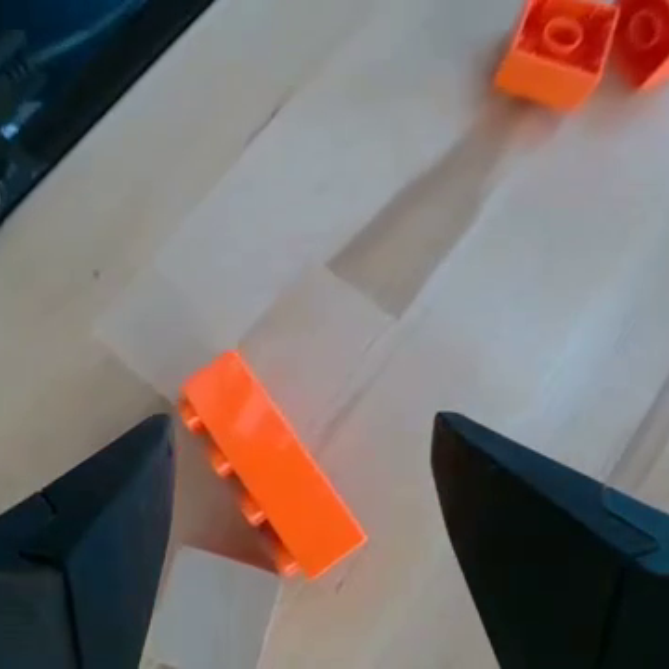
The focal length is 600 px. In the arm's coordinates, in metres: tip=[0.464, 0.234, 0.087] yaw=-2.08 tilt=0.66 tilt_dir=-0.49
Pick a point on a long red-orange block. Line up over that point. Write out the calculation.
Long red-orange block: pixel (292, 504)
Going straight down, the gripper lands at: (293, 465)
Error right in the picture ≈ 0.000 m
Error up in the picture ≈ -0.010 m
Picture right, in the arm's axes = (cos(yaw), sin(yaw)) = (cos(-2.08), sin(-2.08)) = (-0.487, -0.873)
Picture up, in the arm's axes = (-sin(yaw), cos(yaw)) = (0.873, -0.487)
Move = error right * picture right + error up * picture up = 0.000 * (-0.487, -0.873) + (-0.010) * (0.873, -0.487) = (-0.009, 0.005) m
Goal = tip + move = (0.464, 0.234) + (-0.009, 0.005) = (0.455, 0.239) m
Length of the move = sqrt((-0.009)^2 + 0.005^2) = 0.010 m
Lined up to begin with (within 0.02 m)? 0.010 < 0.02, so yes
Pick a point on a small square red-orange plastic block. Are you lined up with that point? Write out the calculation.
Small square red-orange plastic block: pixel (552, 64)
Going straight down, the gripper lands at: (293, 465)
Error right in the picture ≈ 0.091 m
Error up in the picture ≈ 0.136 m
Picture right, in the arm's axes = (cos(yaw), sin(yaw)) = (cos(-2.08), sin(-2.08)) = (-0.487, -0.873)
Picture up, in the arm's axes = (-sin(yaw), cos(yaw)) = (0.873, -0.487)
Move = error right * picture right + error up * picture up = 0.091 * (-0.487, -0.873) + 0.136 * (0.873, -0.487) = (0.074, -0.146) m
Goal = tip + move = (0.464, 0.234) + (0.074, -0.146) = (0.538, 0.088) m
Length of the move = sqrt(0.074^2 + (-0.146)^2) = 0.164 m
Lined up (within 0.02 m)? 0.164 >= 0.02, so no
